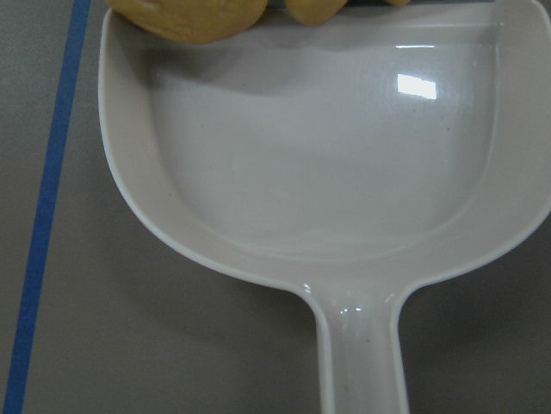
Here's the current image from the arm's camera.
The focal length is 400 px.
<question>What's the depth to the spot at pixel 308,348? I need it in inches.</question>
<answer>About 8 in.</answer>
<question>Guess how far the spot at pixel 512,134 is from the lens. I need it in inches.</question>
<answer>About 8 in.</answer>
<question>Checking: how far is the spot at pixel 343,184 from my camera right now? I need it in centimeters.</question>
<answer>Depth: 22 cm.</answer>
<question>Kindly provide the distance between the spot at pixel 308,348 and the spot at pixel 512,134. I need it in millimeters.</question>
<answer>~157 mm</answer>
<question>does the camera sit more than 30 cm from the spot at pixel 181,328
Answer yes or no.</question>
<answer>No</answer>
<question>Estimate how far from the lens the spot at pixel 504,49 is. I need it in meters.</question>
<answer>Depth: 0.22 m.</answer>
